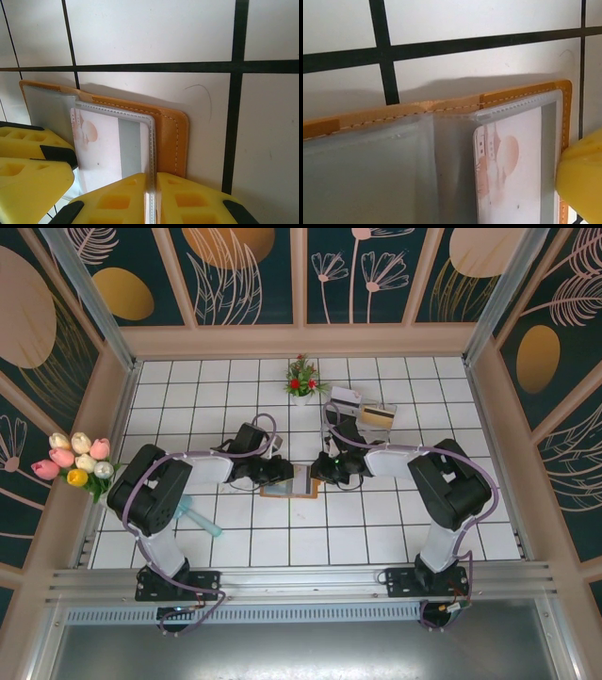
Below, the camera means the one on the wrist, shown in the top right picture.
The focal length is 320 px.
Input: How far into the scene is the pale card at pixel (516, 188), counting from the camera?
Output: 4 in
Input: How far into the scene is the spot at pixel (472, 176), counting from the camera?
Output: 3 in
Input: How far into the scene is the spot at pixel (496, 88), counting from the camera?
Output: 4 in
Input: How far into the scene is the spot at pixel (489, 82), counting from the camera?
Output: 4 in
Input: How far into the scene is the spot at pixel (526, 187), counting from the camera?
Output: 4 in
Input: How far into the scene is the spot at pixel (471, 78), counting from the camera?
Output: 4 in
